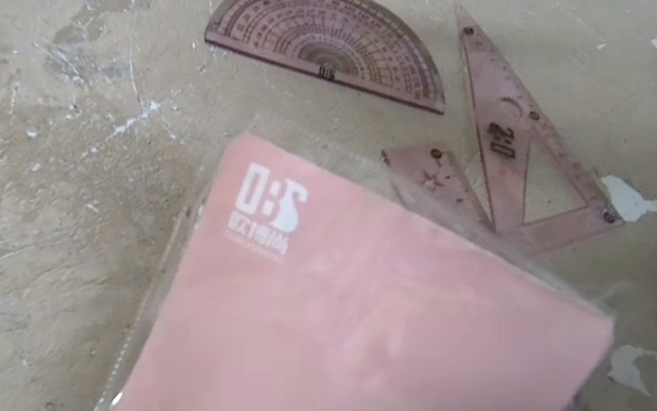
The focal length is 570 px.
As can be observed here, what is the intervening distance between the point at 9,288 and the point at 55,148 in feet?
0.16

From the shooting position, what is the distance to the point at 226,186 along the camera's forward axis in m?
0.12

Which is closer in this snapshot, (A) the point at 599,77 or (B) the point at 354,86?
(B) the point at 354,86

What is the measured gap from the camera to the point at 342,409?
109mm

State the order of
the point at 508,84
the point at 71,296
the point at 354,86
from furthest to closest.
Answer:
the point at 508,84, the point at 354,86, the point at 71,296

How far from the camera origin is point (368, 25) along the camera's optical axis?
0.26 meters

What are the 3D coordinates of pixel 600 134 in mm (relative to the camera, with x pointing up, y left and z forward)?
(26, -113, 271)

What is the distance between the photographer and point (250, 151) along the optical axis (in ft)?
0.39

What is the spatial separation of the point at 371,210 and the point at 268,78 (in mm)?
125

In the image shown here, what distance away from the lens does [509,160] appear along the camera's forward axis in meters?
0.24

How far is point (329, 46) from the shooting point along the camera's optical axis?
0.803ft

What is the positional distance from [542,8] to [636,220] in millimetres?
116

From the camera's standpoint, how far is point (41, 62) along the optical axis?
19.2cm

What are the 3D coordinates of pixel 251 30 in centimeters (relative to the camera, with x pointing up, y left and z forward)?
(6.5, 3.3, 23.5)

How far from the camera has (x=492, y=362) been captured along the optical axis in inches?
4.17

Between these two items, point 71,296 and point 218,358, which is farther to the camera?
point 71,296

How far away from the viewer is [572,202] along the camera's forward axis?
24.1 cm

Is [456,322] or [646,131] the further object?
[646,131]

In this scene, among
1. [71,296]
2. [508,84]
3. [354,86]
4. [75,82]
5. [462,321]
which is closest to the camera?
[462,321]

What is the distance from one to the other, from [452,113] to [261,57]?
8.0 centimetres

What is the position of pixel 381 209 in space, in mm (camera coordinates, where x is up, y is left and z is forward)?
(-1, -9, 113)

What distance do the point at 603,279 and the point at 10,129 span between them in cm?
21.2

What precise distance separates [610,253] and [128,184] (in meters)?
0.18
